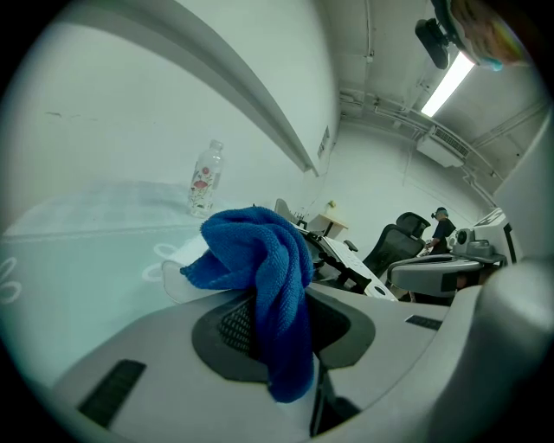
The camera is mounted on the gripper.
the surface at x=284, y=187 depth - 183 centimeters
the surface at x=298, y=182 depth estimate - 220 centimeters
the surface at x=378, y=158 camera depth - 224 centimeters
